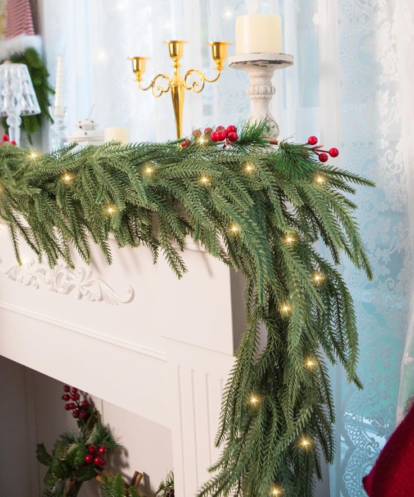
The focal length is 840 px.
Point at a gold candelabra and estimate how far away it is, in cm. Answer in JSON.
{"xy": [178, 78], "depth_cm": 145.9}
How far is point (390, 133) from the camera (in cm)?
135.9
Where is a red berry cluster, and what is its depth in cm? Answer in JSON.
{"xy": [214, 135], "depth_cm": 112.8}
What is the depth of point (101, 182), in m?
1.126
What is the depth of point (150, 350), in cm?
120.1
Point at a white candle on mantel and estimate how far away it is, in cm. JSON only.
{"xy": [59, 83], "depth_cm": 182.1}
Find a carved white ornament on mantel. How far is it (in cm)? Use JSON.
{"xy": [68, 282], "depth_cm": 131.2}
